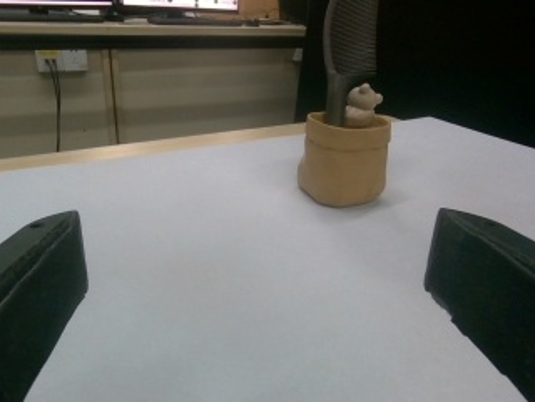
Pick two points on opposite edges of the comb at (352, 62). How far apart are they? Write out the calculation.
Physical size ≈ 4.6 cm
Edges: (325, 62), (375, 62)
Size in the image = 375 − 325 = 50 px
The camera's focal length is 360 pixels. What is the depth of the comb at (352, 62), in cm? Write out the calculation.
Depth = focal length × physical size / size in the image = 360 × 4.6 / 50 = 33.1 cm
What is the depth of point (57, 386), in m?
0.180
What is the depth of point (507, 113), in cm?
75.3
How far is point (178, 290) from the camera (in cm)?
24.1
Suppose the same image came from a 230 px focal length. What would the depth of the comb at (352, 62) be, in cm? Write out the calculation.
Depth = focal length × physical size / size in the image = 230 × 4.6 / 50 = 21.2 cm
